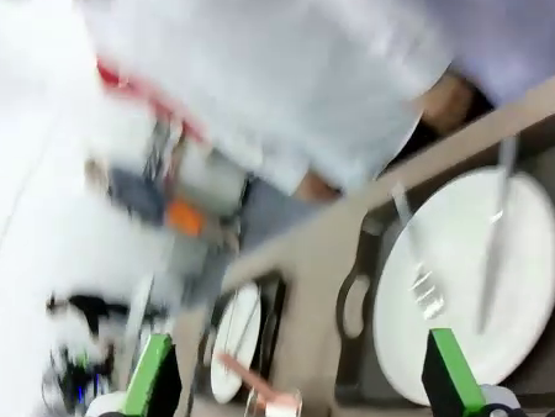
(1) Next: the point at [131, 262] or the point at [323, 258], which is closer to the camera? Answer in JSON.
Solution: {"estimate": "point at [323, 258]"}
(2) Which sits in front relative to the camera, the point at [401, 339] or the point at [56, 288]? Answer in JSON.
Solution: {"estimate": "point at [401, 339]"}
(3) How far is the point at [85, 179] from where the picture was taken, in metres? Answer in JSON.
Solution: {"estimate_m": 4.22}
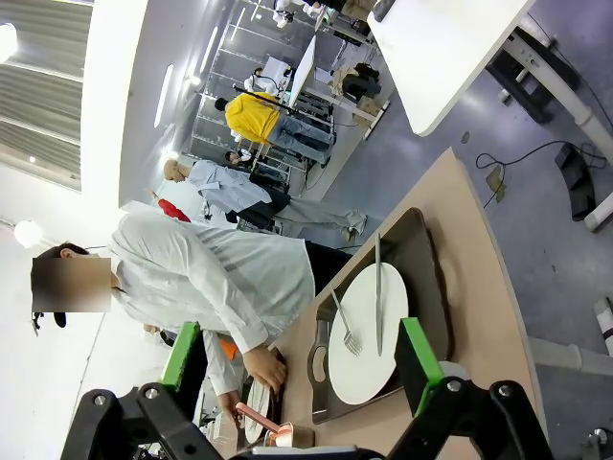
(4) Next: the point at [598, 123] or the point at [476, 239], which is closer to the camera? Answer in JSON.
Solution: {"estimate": "point at [476, 239]"}
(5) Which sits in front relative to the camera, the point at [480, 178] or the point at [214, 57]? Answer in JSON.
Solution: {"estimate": "point at [480, 178]"}
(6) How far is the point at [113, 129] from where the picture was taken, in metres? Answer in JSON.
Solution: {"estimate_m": 3.69}
